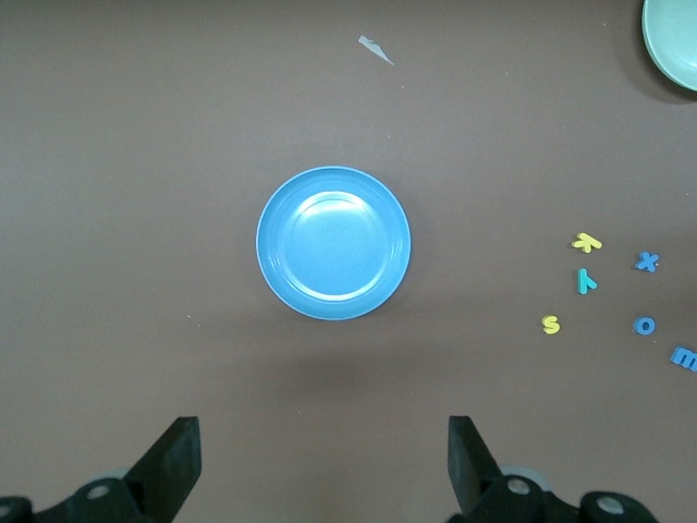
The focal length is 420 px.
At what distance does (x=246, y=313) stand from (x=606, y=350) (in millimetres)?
497

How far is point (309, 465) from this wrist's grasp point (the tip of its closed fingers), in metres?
0.49

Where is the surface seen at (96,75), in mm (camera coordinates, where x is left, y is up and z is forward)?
(330, 246, 540)

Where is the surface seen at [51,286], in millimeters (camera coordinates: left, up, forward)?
(408, -27, 568)

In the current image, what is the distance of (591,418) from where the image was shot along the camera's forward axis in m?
0.59

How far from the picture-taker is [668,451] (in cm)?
59.4

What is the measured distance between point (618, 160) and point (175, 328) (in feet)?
2.08

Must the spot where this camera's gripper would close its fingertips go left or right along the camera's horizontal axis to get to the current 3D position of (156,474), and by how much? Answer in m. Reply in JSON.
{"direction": "left", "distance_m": 0.044}

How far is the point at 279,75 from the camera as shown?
54.1 cm

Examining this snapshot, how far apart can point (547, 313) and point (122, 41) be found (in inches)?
26.10

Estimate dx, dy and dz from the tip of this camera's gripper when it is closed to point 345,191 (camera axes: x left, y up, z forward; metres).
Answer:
(-0.002, 0.159, 0.381)

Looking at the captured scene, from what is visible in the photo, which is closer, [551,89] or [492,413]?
[551,89]

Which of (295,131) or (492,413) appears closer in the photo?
(295,131)

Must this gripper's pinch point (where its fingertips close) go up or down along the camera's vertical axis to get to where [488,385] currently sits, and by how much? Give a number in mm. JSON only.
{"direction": "down", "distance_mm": 103}

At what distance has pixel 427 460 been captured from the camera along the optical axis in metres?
0.59

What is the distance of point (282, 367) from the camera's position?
0.58 meters

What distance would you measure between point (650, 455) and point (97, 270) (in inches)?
32.01

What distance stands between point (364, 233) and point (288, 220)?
10.1cm

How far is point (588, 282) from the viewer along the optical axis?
565 mm

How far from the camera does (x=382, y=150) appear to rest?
551 mm

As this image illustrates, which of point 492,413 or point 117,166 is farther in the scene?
point 492,413

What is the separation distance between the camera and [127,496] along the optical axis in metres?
0.10

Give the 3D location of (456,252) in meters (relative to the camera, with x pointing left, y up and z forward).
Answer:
(-0.140, 0.019, 0.565)

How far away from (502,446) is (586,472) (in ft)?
0.42

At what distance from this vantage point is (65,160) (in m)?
0.55
